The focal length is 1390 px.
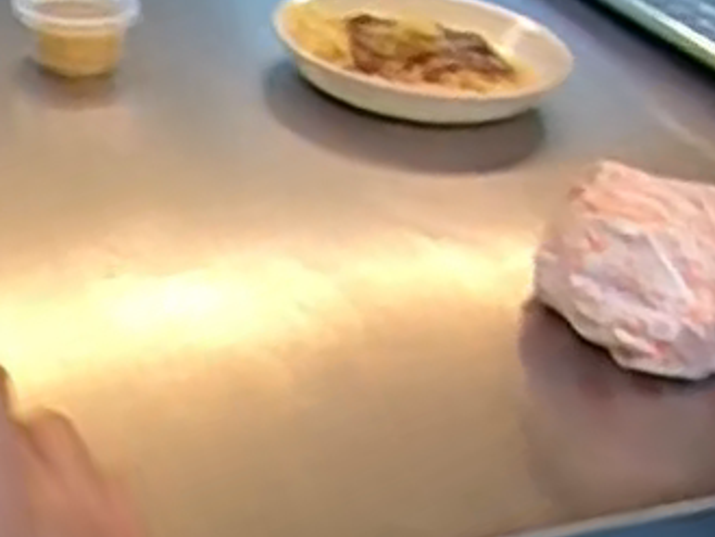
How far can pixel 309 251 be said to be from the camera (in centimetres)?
65.0

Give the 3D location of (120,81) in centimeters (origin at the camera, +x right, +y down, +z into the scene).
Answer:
(-13.8, -10.9, 79.9)

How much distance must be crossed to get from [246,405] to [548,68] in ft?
1.201

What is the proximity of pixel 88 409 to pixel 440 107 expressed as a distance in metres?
0.330

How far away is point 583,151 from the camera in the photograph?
1.041 m

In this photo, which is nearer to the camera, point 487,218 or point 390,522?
point 390,522

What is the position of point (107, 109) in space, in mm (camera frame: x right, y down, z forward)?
(-141, -89, 770)

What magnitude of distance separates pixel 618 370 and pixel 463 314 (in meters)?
0.070

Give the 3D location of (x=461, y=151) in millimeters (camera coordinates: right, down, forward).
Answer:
(56, -65, 797)

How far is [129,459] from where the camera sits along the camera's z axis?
50.5 cm

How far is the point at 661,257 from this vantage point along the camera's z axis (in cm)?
57.4

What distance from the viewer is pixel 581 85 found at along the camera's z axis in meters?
1.046

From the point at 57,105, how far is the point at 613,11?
1.445 ft

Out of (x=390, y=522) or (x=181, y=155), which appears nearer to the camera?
(x=390, y=522)

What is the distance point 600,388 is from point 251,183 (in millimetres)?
206

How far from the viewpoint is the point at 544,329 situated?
625mm

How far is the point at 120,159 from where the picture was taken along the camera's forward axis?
0.707m

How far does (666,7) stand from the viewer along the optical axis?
0.994m

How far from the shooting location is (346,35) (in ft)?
2.660

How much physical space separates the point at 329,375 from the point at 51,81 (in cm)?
32.1
